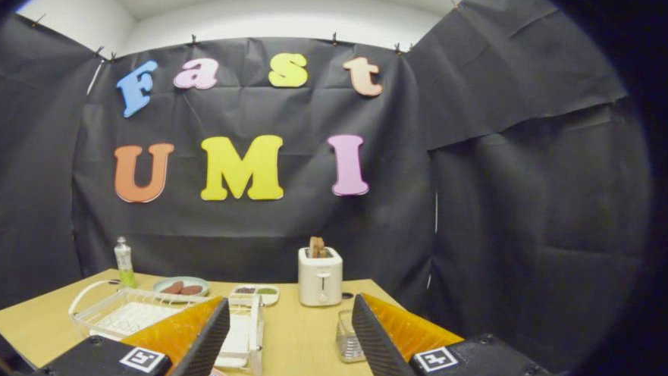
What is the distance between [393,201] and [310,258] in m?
0.530

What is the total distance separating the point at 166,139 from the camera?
2.838 ft

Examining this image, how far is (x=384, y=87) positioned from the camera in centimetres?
114.2

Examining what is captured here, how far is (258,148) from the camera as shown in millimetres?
975

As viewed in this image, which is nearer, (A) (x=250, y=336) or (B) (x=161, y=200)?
(A) (x=250, y=336)

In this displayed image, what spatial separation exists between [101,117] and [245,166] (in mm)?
881

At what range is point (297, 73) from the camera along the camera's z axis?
105.7 cm

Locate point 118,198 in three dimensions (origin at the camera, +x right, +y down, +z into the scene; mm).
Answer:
(-949, 32, 773)

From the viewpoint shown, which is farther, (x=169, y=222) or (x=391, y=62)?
(x=391, y=62)

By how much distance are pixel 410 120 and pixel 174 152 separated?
111.3cm

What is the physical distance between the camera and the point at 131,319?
34.7 centimetres

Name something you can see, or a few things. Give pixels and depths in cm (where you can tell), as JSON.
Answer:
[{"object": "small dish", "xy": [255, 294]}, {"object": "white toaster", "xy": [321, 276], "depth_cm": 63.2}, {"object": "bottle", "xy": [125, 261], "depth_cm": 54.2}, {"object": "clear glass", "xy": [347, 339]}, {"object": "white wire dish rack", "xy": [123, 311]}]

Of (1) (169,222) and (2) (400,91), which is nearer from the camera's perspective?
(1) (169,222)

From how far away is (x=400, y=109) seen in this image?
1.148 meters

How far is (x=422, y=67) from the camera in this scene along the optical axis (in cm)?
109.5

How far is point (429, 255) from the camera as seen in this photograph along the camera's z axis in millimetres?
1067

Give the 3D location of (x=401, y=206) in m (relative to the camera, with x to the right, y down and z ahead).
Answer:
(0.308, 0.091, 1.078)

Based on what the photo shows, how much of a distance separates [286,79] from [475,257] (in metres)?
1.204
